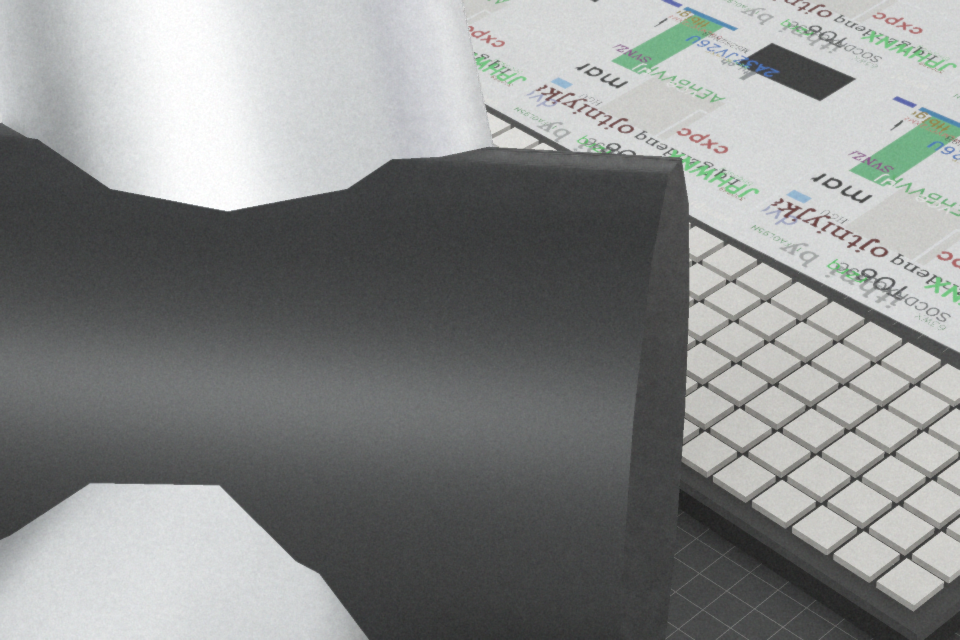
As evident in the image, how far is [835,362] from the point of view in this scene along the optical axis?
0.79m

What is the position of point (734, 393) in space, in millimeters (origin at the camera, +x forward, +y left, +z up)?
(781, -97, -28)

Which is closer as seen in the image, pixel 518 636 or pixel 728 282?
pixel 518 636

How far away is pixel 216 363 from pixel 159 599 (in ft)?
0.10

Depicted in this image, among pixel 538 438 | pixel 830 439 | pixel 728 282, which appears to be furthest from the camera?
pixel 728 282

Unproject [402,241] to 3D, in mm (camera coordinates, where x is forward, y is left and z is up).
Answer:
(269, 10, 10)

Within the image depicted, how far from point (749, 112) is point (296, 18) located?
2.22 meters

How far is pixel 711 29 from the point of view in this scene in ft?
8.62

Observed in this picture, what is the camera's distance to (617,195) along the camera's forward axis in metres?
0.28

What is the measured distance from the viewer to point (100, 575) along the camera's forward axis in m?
0.25

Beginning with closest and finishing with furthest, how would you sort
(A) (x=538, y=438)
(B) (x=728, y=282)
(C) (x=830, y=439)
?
(A) (x=538, y=438) < (C) (x=830, y=439) < (B) (x=728, y=282)

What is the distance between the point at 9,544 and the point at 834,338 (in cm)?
58.1

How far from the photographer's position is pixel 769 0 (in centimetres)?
268.1

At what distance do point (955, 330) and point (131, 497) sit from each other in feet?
6.31

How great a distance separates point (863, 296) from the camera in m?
2.16

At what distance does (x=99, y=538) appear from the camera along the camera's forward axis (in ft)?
0.85

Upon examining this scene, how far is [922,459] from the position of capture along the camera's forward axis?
0.75 metres

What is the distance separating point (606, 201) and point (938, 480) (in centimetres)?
49.4

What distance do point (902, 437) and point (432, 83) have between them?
19.52 inches

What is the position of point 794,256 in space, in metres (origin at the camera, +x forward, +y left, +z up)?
(2.225, -0.342, 0.069)

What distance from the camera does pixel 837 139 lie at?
7.897ft

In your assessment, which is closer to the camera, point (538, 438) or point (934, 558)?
point (538, 438)

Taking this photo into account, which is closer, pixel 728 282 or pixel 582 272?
pixel 582 272
